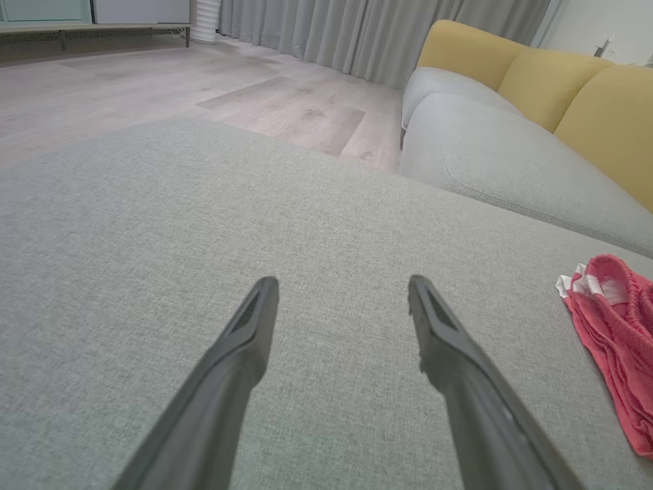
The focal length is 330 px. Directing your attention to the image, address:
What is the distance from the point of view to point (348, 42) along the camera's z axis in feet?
10.900

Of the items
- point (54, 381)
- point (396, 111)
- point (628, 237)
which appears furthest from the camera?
point (396, 111)

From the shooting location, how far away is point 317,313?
20.6 cm

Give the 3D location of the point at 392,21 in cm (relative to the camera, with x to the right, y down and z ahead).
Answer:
(62.7, -211.2, 315.6)

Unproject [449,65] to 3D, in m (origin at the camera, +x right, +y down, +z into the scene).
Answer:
(0.917, -1.333, 2.459)

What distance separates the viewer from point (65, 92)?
137.2cm

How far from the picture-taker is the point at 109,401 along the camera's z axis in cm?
15.0

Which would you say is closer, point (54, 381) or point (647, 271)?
point (54, 381)

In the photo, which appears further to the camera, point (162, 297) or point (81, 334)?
point (162, 297)

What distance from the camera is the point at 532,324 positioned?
0.233m

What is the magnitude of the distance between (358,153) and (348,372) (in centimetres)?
151.0

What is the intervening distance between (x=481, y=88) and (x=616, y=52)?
0.688 m

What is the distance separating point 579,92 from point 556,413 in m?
1.709

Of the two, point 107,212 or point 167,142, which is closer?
point 107,212

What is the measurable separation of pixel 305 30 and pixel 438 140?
10.424ft

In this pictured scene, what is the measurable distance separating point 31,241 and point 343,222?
21.8 centimetres

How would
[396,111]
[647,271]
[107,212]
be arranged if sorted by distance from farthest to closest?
[396,111] → [647,271] → [107,212]

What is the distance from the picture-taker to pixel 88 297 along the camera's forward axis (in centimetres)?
18.7

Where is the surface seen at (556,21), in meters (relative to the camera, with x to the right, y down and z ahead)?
(1.847, -1.807, 2.581)

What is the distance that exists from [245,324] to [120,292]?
0.481 ft

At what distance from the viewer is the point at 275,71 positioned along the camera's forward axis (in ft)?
8.755

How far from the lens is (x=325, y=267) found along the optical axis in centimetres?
24.0

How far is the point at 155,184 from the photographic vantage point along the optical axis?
0.291 metres
